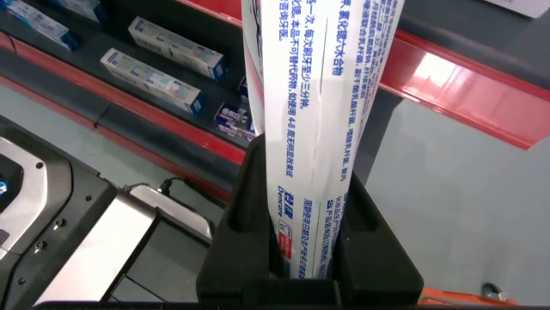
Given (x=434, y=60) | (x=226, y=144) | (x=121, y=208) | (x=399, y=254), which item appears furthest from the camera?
(x=226, y=144)

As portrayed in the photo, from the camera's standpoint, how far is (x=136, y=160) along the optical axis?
1120mm

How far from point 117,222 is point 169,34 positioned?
19.69 inches

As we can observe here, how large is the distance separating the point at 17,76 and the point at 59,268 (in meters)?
1.184

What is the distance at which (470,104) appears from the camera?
196mm

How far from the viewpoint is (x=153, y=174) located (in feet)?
3.627

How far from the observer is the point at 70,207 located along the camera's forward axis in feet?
1.004

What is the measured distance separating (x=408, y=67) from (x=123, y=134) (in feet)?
3.367

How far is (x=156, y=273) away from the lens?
268mm

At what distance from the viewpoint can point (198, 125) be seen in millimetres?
612

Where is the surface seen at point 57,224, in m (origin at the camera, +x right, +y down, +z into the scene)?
(-0.229, 0.072, 0.298)

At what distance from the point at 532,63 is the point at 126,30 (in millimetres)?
786

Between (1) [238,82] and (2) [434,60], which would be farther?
(1) [238,82]

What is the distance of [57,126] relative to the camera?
1.156 meters

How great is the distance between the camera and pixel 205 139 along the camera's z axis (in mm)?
624

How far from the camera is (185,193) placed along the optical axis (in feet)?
3.551

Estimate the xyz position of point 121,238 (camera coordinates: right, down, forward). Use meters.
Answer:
(-0.145, 0.079, 0.269)

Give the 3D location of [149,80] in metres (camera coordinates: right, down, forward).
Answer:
(-0.267, -0.162, 0.604)

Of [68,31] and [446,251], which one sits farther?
[446,251]

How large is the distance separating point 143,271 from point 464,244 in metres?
1.086

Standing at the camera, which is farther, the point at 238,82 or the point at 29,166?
the point at 238,82

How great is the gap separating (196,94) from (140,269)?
1.348 ft

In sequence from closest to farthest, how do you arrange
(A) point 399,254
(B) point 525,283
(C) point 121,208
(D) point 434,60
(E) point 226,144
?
(A) point 399,254, (D) point 434,60, (C) point 121,208, (E) point 226,144, (B) point 525,283
